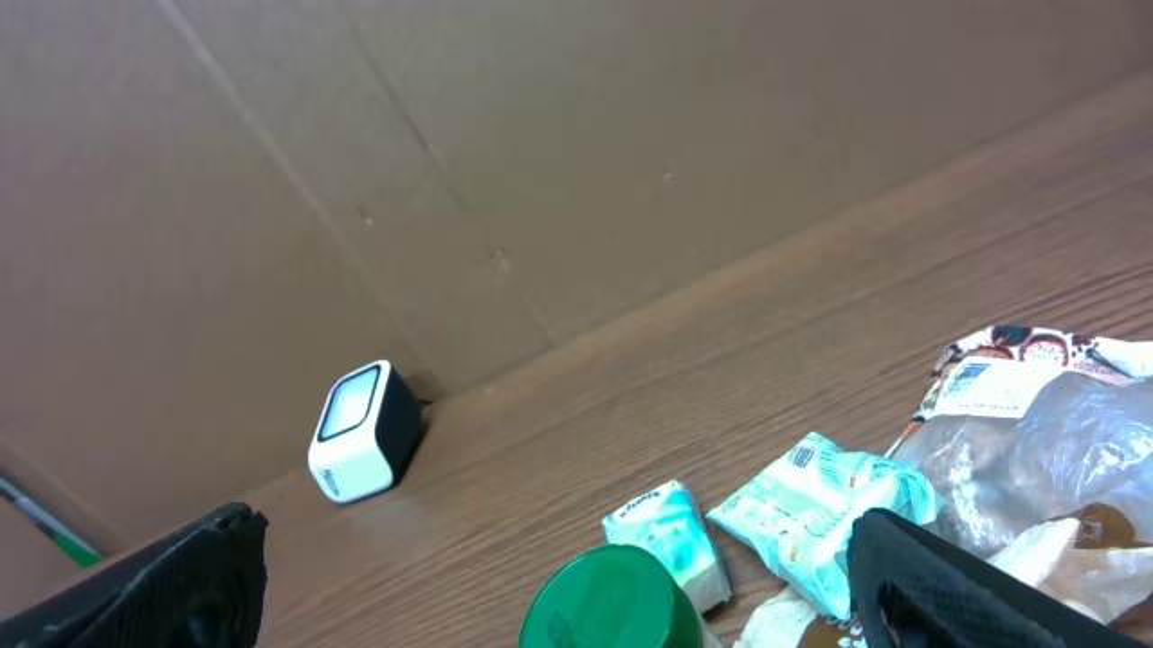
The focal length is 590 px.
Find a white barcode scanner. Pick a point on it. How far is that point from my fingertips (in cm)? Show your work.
Where the fingertips would meet: at (570, 536), depth ≈ 9.5 cm
White barcode scanner: at (366, 440), depth ≈ 55.6 cm
Ahead = object depth − fingertip depth = 55.6 − 9.5 = 46.1 cm
Right of the fingertips ≈ -19.5 cm
Down from the fingertips ≈ 7.8 cm
Total distance = √(ahead² + right² + down²) = √(46.1² + (-19.5)² + 7.8²) = 50.7 cm
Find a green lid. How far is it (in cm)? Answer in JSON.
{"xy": [609, 603], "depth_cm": 21.7}
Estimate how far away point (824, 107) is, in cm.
53.4
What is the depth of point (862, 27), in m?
0.504
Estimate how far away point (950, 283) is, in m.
0.400
